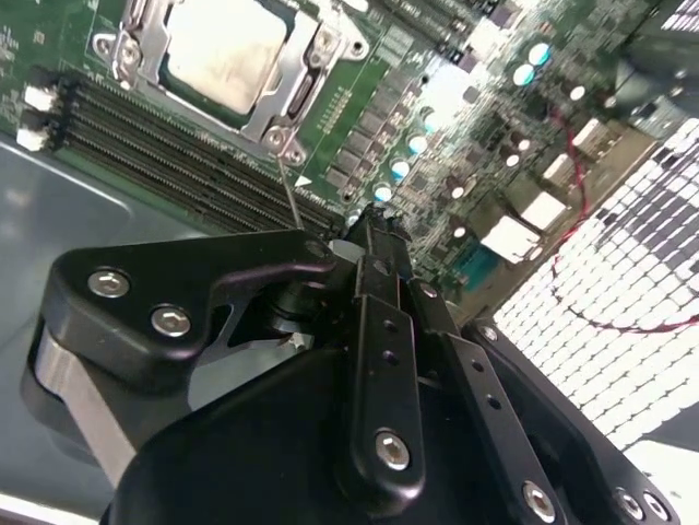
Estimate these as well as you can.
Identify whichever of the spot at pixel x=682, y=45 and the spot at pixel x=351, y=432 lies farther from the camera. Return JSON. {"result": "spot at pixel x=682, y=45"}
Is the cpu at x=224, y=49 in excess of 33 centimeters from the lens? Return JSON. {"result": false}
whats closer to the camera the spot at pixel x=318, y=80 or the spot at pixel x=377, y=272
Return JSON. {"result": "spot at pixel x=377, y=272"}
